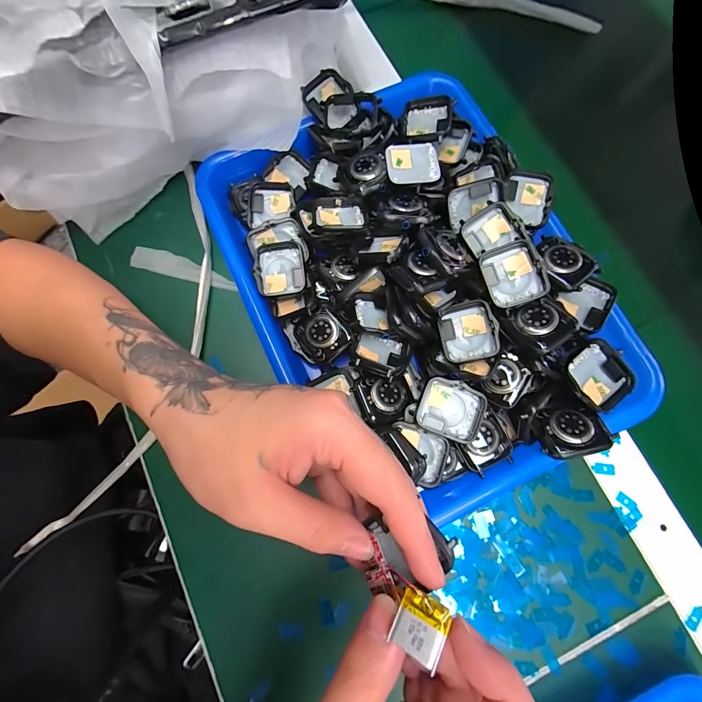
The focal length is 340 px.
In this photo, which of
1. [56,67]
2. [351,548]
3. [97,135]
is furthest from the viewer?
[97,135]

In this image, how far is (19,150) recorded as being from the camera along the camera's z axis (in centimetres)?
22.5

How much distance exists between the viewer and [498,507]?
0.250 meters

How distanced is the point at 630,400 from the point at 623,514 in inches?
3.33

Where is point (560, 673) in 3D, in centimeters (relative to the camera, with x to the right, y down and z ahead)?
(13.9, 21.4, 22.6)

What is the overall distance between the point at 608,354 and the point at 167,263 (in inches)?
13.72

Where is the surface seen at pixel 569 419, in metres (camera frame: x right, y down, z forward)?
(0.148, 0.047, 0.231)

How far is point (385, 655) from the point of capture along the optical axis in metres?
0.133

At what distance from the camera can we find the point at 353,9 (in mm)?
348

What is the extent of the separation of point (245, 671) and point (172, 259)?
12.30 inches

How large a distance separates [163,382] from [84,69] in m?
0.196

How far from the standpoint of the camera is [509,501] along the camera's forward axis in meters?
0.251

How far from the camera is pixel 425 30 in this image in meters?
0.381

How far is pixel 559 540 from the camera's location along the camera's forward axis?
245 millimetres

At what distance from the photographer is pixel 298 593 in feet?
0.801

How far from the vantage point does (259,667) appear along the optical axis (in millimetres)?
231

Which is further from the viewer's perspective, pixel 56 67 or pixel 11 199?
pixel 11 199

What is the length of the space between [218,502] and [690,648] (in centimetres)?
32.8

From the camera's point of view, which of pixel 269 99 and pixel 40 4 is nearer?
pixel 40 4

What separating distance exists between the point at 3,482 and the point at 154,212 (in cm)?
23.2

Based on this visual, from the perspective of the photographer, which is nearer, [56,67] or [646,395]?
[56,67]

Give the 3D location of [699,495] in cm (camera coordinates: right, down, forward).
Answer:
(98.8, 41.0, 96.4)

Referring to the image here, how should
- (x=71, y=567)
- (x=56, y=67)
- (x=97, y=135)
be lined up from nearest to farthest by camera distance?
(x=56, y=67) < (x=97, y=135) < (x=71, y=567)
